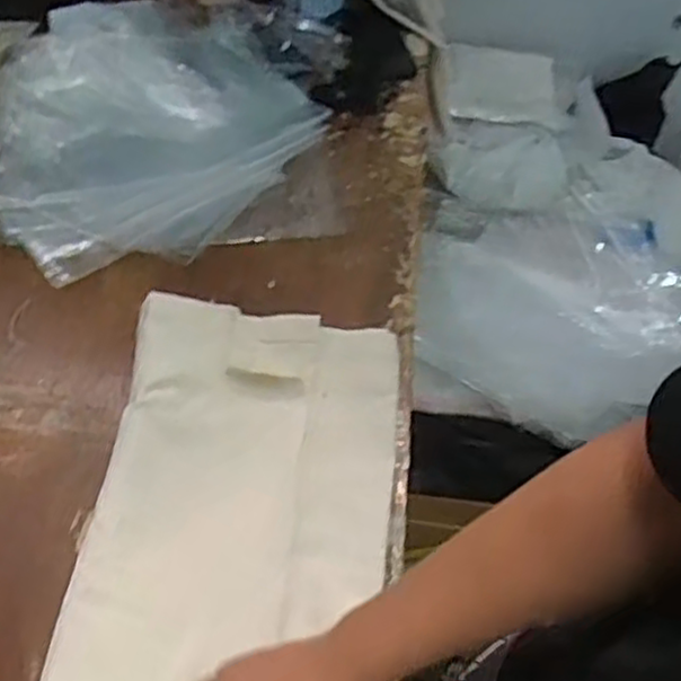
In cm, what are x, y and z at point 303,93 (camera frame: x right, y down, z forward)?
(-4.9, -30.5, 102.8)

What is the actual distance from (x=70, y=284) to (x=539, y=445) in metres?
0.74

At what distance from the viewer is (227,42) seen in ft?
3.30

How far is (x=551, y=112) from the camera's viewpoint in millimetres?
1588

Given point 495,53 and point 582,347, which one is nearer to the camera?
point 582,347

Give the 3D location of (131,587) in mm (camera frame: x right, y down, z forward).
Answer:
(-163, 193, 605)

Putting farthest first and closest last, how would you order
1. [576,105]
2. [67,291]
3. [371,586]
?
[576,105] > [67,291] > [371,586]

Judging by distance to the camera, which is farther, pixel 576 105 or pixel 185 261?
pixel 576 105

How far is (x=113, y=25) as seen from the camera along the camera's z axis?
1.03m

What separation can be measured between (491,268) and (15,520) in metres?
0.93

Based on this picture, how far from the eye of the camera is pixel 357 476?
2.363 feet

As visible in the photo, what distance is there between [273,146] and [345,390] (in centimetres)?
35.5

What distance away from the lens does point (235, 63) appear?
1.01m

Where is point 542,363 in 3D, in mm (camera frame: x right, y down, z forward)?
(304, 39, 1282)

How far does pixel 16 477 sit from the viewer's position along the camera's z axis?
0.69m

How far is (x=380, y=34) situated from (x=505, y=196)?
17.22 inches

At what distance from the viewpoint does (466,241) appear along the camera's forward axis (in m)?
1.47

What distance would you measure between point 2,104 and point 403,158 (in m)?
0.48

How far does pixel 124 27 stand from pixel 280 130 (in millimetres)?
253

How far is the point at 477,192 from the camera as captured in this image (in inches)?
58.22

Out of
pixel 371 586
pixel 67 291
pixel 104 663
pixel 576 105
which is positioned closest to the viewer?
pixel 104 663

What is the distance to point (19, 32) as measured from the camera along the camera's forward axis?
1006 millimetres

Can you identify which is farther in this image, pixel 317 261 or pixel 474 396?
pixel 474 396
